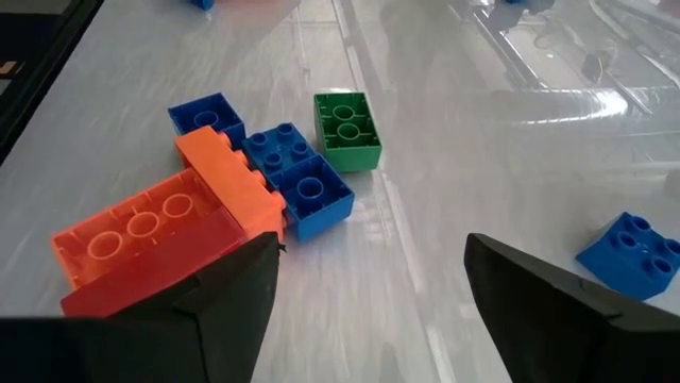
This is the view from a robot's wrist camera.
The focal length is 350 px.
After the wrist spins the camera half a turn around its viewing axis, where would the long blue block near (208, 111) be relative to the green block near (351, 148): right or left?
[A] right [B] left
A
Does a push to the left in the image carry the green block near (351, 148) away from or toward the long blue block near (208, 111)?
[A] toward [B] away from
A
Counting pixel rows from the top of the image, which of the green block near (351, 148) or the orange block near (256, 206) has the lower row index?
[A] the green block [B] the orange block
A
